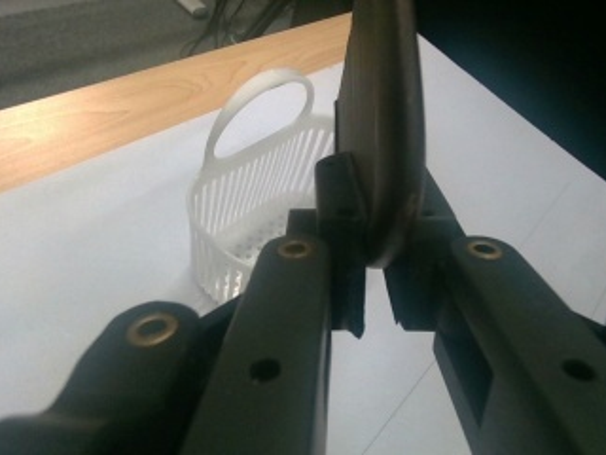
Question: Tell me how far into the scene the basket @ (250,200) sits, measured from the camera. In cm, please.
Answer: about 31.8 centimetres

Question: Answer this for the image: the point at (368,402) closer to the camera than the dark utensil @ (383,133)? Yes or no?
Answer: no

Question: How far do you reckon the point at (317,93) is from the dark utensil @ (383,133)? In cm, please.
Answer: about 40.3 centimetres

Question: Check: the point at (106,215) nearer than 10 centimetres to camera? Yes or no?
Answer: no

